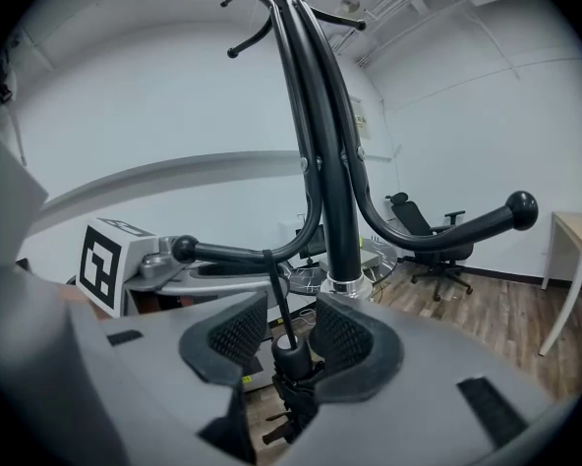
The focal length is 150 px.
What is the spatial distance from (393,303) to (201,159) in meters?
1.99

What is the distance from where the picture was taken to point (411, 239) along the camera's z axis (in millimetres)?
85

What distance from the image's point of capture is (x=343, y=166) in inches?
4.35

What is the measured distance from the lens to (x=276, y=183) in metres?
1.12

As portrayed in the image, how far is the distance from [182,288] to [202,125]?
3.577 feet

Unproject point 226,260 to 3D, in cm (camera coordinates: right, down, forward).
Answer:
(-4.9, 2.1, 10.8)

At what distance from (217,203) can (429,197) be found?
2177mm

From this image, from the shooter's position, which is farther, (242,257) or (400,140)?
(400,140)

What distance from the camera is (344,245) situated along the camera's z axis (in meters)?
0.13

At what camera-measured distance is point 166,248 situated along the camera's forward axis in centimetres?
12.5

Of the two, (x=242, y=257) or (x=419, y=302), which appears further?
(x=419, y=302)

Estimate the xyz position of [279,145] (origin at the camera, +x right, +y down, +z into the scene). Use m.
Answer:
(-0.084, -0.633, 0.966)

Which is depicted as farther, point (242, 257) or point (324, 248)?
point (324, 248)

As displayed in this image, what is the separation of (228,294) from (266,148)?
1.04 m

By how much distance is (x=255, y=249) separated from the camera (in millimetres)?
1096

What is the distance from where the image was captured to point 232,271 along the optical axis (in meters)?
0.15

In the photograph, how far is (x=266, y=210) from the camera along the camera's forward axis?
3.636ft

